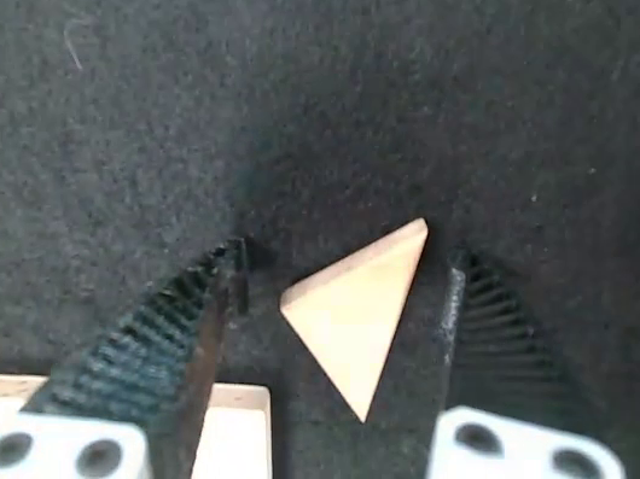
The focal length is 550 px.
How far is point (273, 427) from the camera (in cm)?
14.0
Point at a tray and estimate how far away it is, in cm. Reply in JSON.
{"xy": [246, 415], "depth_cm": 13.5}
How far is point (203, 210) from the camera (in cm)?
12.0
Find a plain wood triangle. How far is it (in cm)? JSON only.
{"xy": [355, 304], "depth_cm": 12.0}
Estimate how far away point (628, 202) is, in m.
0.110
